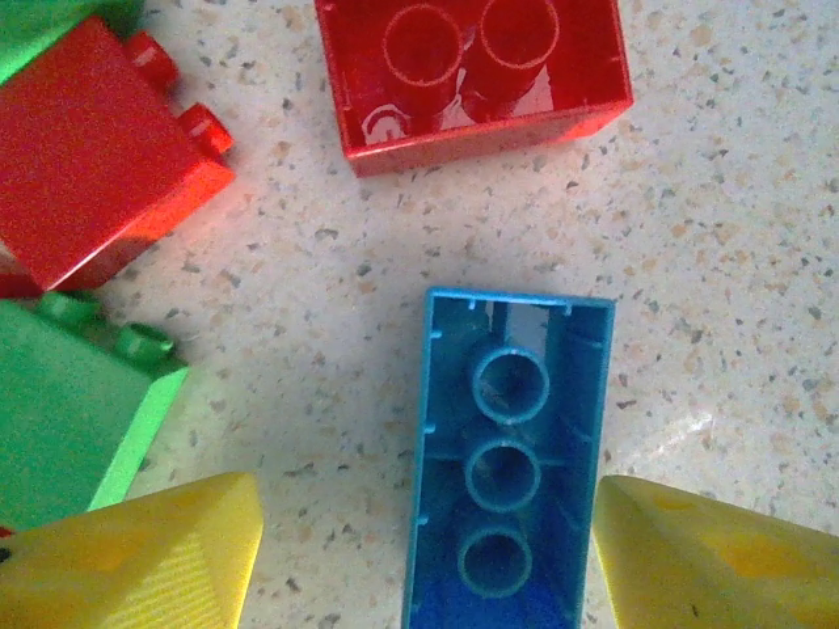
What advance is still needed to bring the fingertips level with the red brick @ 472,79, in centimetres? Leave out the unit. 3.8
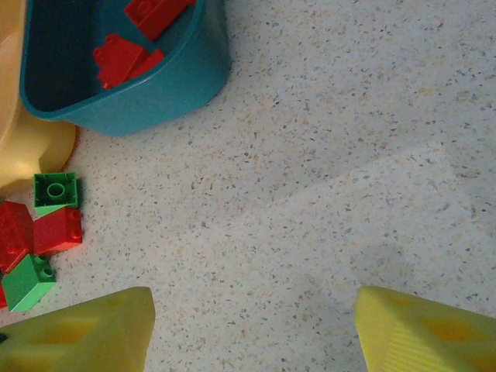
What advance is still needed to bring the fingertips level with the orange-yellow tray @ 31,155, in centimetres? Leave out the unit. 16.8
